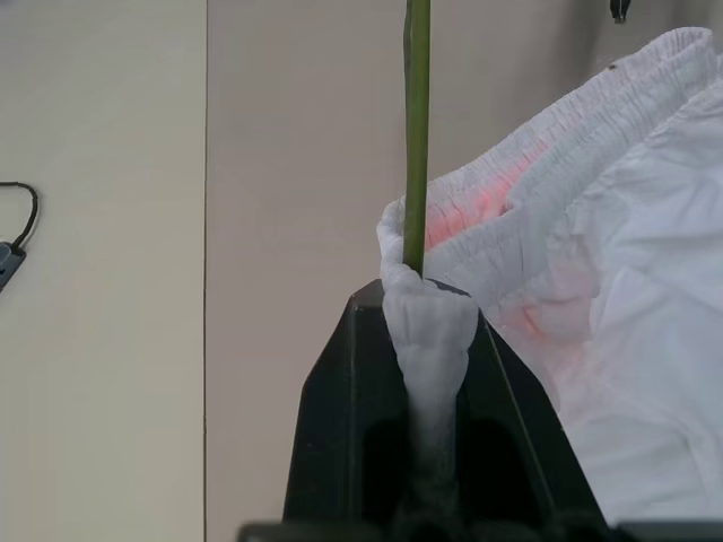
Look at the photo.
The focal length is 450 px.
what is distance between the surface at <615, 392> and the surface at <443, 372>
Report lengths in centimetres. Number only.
17.0
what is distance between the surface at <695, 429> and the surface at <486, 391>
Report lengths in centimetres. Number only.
17.3
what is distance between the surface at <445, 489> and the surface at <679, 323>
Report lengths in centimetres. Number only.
18.4
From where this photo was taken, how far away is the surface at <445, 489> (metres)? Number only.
0.062
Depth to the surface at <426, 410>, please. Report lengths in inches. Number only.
2.4
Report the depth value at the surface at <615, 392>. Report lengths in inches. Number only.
7.6
